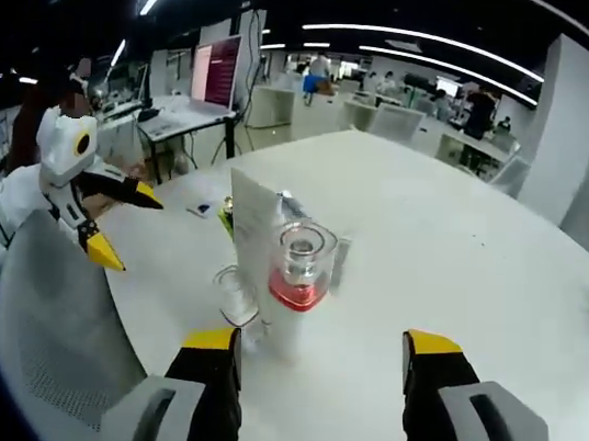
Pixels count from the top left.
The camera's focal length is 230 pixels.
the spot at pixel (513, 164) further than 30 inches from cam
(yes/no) yes
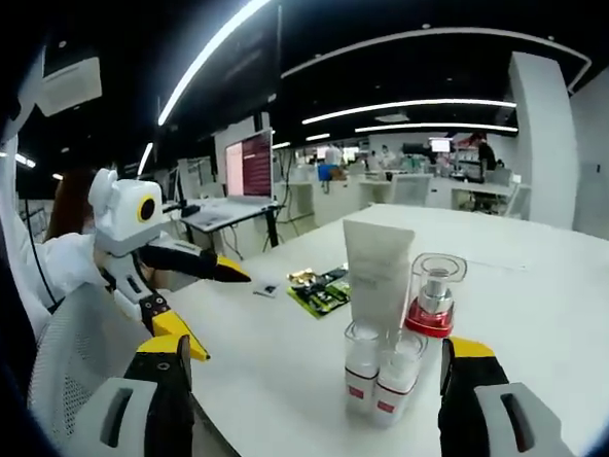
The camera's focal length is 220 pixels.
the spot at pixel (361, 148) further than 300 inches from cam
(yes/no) no
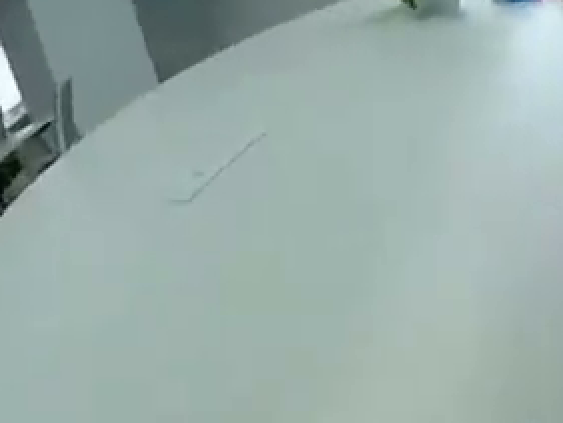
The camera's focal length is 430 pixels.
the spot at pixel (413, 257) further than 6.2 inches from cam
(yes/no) yes
